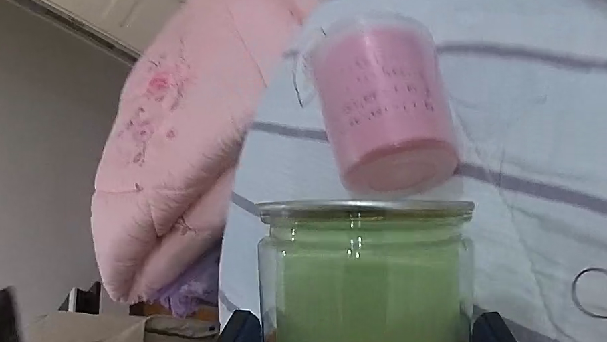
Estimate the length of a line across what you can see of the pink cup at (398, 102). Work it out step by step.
True size ≈ 5.4 cm
Edge pixels: (324, 120), (444, 92)
Size in the image = √((444 - 324)² + (120 - 92)²) = 123 px
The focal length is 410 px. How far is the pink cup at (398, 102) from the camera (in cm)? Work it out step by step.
Depth = focal length × true size / size in the image = 410 × 5.4 / 123 = 18.0 cm
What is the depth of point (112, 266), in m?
0.866
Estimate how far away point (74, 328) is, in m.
0.605
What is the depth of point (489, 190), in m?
0.173
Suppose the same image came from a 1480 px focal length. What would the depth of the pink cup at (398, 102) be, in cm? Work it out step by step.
Depth = focal length × true size / size in the image = 1480 × 5.4 / 123 = 65.0 cm
